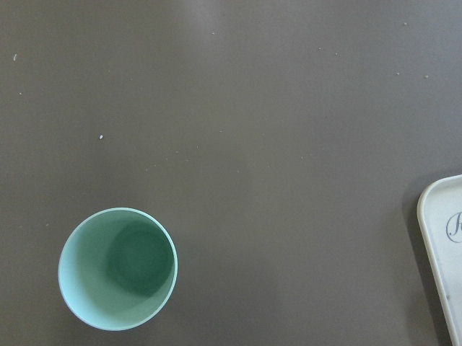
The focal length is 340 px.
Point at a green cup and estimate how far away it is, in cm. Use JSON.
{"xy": [118, 269], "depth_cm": 29.0}
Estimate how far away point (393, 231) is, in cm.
32.0
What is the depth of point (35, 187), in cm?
29.9
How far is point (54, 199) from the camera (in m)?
0.298
